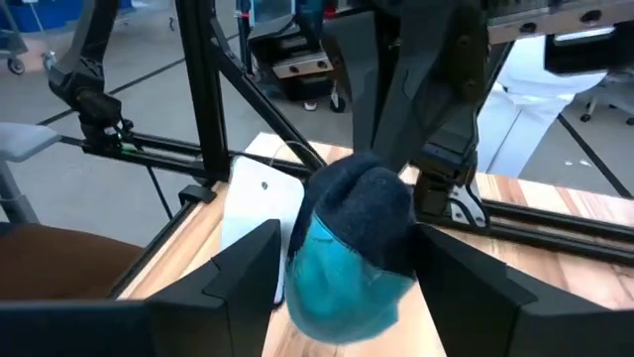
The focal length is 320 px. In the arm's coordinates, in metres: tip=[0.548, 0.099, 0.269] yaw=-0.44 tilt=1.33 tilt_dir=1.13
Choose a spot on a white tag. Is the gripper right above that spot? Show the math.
White tag: at (264, 193)
Spot straight below the gripper: (349, 235)
Error right in the picture: about -0.031 m
Error up in the picture: about 0.016 m
Picture right, in the arm's axes = (cos(yaw), sin(yaw)) = (cos(-0.44), sin(-0.44)) = (0.905, -0.426)
Picture up, in the arm's axes = (-sin(yaw), cos(yaw)) = (0.426, 0.905)
Move = error right * picture right + error up * picture up = -0.031 * (0.905, -0.426) + 0.016 * (0.426, 0.905) = (-0.021, 0.028) m
New position = tip + move = (0.548, 0.099) + (-0.021, 0.028) = (0.527, 0.127) m
Length of the move = sqrt((-0.021)^2 + 0.028^2) = 0.035 m
Lined up (within 0.02 m)? 0.035 >= 0.02, so no
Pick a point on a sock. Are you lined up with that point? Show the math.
Sock: at (349, 271)
Spot straight below the gripper: (349, 235)
Error right in the picture: about -0.002 m
Error up in the picture: about -0.019 m
Picture right, in the arm's axes = (cos(yaw), sin(yaw)) = (cos(-0.44), sin(-0.44)) = (0.905, -0.426)
Picture up, in the arm's axes = (-sin(yaw), cos(yaw)) = (0.426, 0.905)
Move = error right * picture right + error up * picture up = -0.002 * (0.905, -0.426) + (-0.019) * (0.426, 0.905) = (-0.010, -0.016) m
New position = tip + move = (0.548, 0.099) + (-0.010, -0.016) = (0.538, 0.083) m
Length of the move = sqrt((-0.010)^2 + (-0.016)^2) = 0.019 m
Lined up (within 0.02 m)? 0.019 < 0.02, so yes
